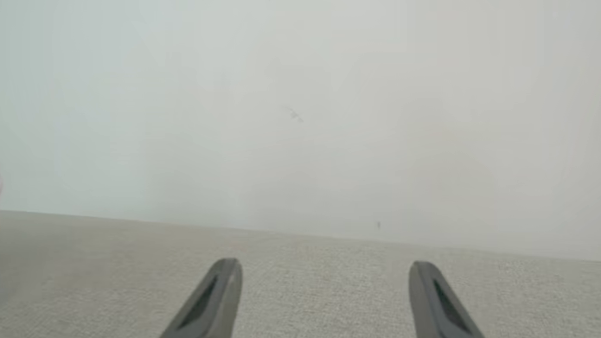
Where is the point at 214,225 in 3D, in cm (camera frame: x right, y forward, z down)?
(-15.3, 76.6, 10.2)

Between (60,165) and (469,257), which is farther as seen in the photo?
(60,165)

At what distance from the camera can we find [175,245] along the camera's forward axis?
397mm

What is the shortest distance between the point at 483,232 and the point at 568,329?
14.69 inches

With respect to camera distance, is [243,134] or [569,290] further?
[243,134]

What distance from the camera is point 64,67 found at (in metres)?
0.759

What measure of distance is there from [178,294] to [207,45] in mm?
442

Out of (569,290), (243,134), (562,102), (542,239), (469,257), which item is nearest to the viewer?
(569,290)

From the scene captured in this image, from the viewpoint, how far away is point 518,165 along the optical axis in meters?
0.564

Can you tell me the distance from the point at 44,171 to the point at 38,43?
0.820 ft

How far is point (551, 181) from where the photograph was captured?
55.7 centimetres

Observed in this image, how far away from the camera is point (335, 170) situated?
2.152ft

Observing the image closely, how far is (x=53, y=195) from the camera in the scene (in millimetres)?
884

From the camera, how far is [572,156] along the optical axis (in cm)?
53.7

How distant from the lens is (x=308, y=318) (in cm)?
27.7

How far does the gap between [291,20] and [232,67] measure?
11.7cm

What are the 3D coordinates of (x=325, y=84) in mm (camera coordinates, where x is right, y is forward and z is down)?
(36, 615, -118)

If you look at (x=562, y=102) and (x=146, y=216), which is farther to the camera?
(x=146, y=216)

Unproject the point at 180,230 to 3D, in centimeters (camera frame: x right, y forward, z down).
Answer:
(-12.3, 44.0, 6.4)

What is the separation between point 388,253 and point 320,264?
6.4 cm

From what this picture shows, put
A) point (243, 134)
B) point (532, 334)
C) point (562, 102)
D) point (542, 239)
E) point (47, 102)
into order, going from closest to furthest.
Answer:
point (532, 334) < point (562, 102) < point (542, 239) < point (243, 134) < point (47, 102)

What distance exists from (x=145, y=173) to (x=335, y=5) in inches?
17.41

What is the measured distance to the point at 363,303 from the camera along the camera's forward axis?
0.291m
